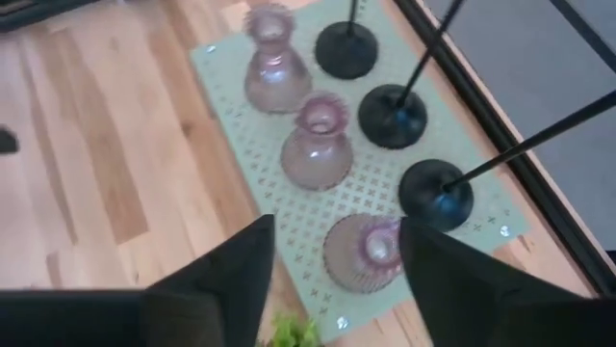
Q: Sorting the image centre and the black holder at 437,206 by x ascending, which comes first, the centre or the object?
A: the centre
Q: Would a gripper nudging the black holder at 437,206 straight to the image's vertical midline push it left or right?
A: left
